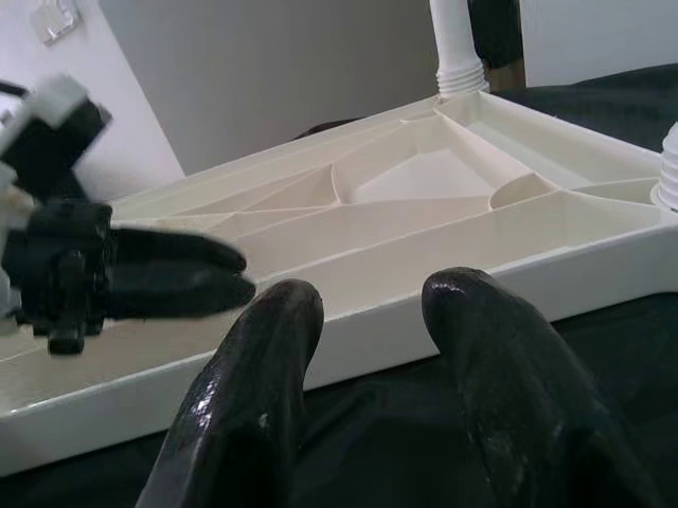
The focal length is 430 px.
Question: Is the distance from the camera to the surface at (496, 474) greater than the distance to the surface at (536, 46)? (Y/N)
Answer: N

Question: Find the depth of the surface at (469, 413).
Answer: About 0.08 m

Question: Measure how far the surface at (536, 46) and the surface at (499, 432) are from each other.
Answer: About 0.53 m

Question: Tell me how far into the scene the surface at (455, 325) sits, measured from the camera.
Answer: About 0.08 m

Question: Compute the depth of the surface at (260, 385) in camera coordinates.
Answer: About 0.06 m

